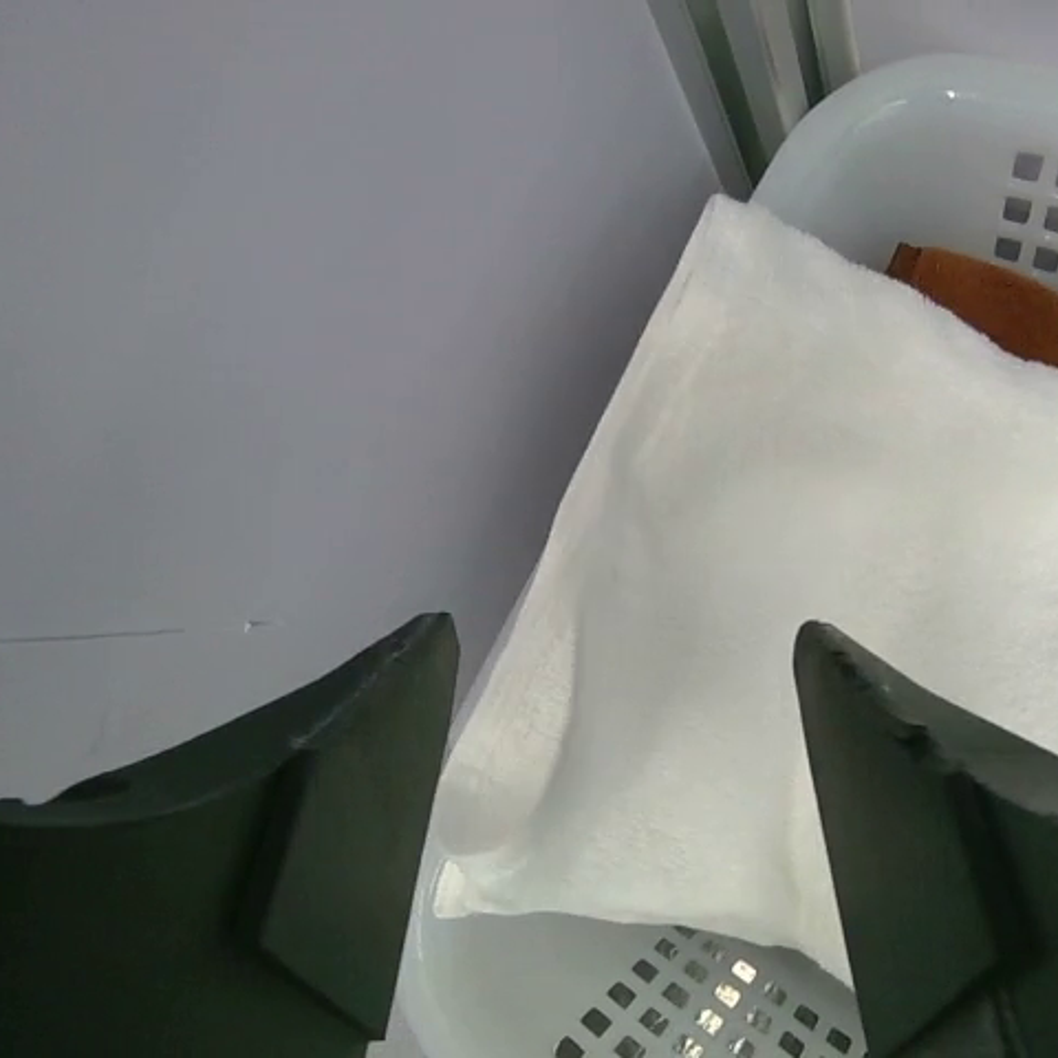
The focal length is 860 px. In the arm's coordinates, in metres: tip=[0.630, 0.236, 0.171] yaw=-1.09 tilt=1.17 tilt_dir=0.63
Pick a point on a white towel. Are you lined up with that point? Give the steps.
White towel: pixel (1056, 549)
Where the gripper would land if it went straight down: (723, 690)
Gap right in the picture ≈ 0.081 m
Gap up in the picture ≈ 0.032 m
Picture right, in the arm's axes = (cos(yaw), sin(yaw)) = (cos(-1.09), sin(-1.09)) = (0.462, -0.887)
Picture up, in the arm's axes = (-sin(yaw), cos(yaw)) = (0.887, 0.462)
Move = gap right × picture right + gap up × picture up = 0.081 × (0.462, -0.887) + 0.032 × (0.887, 0.462) = (0.066, -0.057) m
Target = tip + move = (0.630, 0.236) + (0.066, -0.057) = (0.696, 0.179) m
Length of the move = √(0.066² + (-0.057)²) = 0.087 m
Lined up (within 0.02 m)? 0.087 ≥ 0.02, so no
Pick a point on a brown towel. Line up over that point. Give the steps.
Brown towel: pixel (1032, 320)
Where the gripper would land if it went straight down: (723, 690)
Gap right in the picture ≈ 0.081 m
Gap up in the picture ≈ 0.091 m
Picture right, in the arm's axes = (cos(yaw), sin(yaw)) = (cos(-1.09), sin(-1.09)) = (0.462, -0.887)
Picture up, in the arm's axes = (-sin(yaw), cos(yaw)) = (0.887, 0.462)
Move = gap right × picture right + gap up × picture up = 0.081 × (0.462, -0.887) + 0.091 × (0.887, 0.462) = (0.118, -0.030) m
Target = tip + move = (0.630, 0.236) + (0.118, -0.030) = (0.748, 0.206) m
Length of the move = √(0.118² + (-0.030)²) = 0.122 m
Lined up to begin with (within 0.02 m)? 0.122 ≥ 0.02, so no
